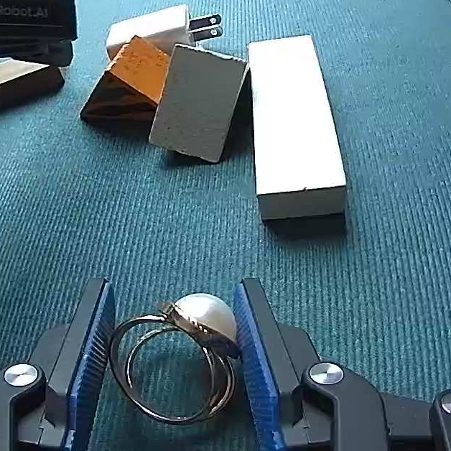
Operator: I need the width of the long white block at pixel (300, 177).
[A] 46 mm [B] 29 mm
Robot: B
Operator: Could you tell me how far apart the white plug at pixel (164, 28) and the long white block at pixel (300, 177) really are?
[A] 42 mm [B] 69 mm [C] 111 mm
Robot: C
